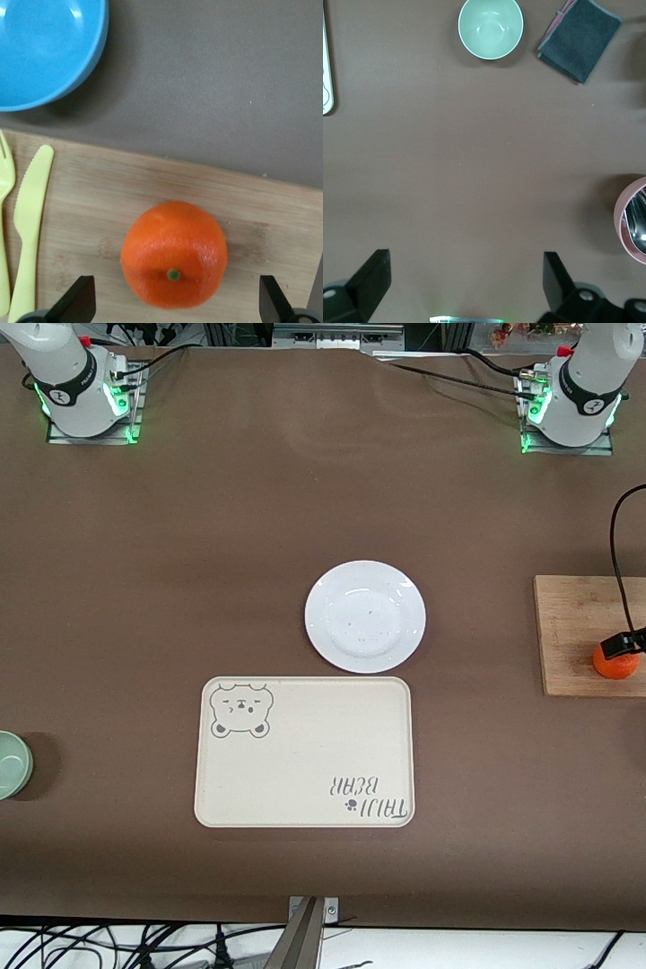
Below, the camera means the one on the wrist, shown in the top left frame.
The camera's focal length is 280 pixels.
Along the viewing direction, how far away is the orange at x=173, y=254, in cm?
Around 17.3 cm
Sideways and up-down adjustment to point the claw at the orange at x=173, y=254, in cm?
Left: 0.3 cm, then up: 1.3 cm
